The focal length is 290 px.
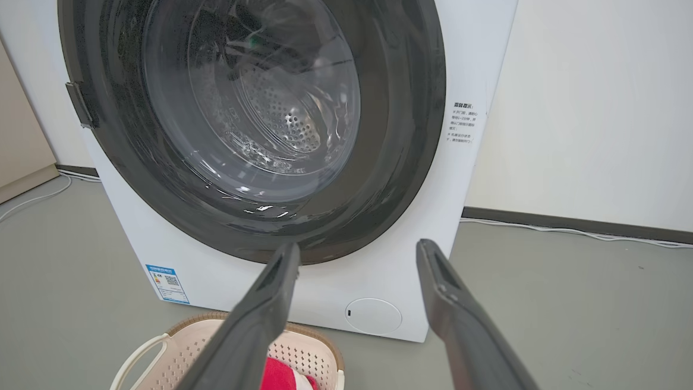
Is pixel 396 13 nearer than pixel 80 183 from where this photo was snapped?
Yes

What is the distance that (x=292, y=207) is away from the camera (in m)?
0.47

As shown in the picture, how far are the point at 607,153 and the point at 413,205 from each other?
34.04 inches

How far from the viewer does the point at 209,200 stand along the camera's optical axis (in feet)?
1.62

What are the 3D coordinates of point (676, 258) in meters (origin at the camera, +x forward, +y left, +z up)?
(0.939, -1.161, -0.217)

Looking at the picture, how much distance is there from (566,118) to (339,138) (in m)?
0.81

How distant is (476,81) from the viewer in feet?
1.18

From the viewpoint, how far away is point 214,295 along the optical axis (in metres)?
0.65

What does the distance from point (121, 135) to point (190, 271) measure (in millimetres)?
309

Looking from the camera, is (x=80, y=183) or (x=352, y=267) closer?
(x=352, y=267)

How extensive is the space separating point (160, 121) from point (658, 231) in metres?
1.52

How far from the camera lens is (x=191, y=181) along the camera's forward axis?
19.40 inches

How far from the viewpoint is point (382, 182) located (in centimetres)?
40.8

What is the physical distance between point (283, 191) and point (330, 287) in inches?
8.70

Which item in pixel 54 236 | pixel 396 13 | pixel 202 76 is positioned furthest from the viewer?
pixel 54 236

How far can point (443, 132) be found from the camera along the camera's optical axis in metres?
0.39

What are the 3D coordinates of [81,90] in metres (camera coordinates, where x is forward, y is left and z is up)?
(0.422, 0.374, 0.148)

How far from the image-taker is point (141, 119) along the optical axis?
0.45m

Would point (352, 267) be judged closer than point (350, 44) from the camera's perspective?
No

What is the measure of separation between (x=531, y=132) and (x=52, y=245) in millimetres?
1574

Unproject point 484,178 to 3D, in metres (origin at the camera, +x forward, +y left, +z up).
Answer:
(1.018, -0.480, 0.056)

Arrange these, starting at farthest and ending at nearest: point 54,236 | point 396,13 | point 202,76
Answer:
point 54,236
point 202,76
point 396,13

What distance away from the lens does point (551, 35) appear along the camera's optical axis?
30.82 inches
